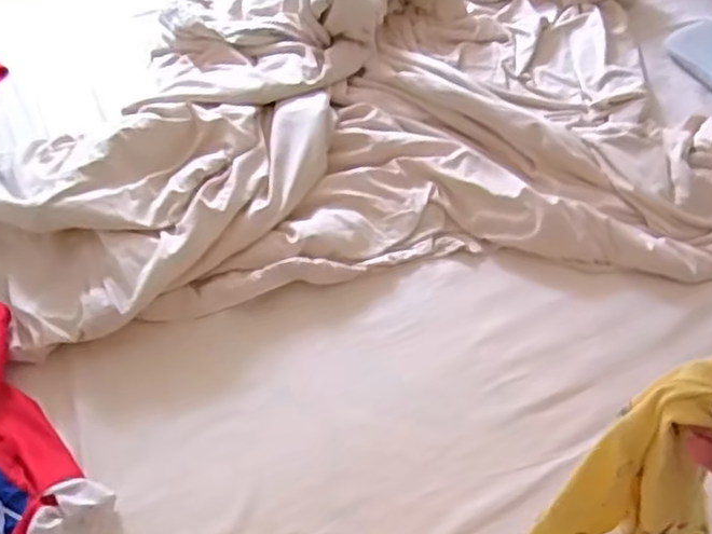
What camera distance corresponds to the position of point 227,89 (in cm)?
120.1

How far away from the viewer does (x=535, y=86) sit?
52.29 inches

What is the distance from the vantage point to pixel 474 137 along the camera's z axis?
121.4 centimetres

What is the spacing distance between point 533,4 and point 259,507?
4.060 feet

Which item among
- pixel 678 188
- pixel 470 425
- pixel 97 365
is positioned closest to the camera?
pixel 470 425

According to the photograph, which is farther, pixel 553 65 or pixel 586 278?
pixel 553 65

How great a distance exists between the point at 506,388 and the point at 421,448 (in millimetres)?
139

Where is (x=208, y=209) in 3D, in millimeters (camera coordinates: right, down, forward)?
(-208, -81, 1025)

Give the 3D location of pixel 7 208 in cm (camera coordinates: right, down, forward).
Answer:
(-49.2, -8.2, 104.7)

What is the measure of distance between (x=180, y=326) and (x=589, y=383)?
1.872 ft

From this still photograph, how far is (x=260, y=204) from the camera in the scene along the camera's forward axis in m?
1.076

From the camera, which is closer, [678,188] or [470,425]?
[470,425]

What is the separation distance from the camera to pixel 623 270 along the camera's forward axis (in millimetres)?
1065

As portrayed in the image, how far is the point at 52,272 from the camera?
1.033 m

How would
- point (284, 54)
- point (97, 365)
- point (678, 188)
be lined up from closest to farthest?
point (97, 365), point (678, 188), point (284, 54)

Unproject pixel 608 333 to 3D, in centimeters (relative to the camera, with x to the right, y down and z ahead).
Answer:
(36.4, 9.6, 97.0)

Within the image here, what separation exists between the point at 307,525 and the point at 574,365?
0.409 meters

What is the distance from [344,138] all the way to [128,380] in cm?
52.3

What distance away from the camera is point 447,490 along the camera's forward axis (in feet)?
2.760

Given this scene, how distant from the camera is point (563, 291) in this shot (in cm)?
103.9

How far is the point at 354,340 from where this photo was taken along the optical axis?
97.3 cm

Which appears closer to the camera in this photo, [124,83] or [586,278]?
[586,278]

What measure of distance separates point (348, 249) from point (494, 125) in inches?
13.68
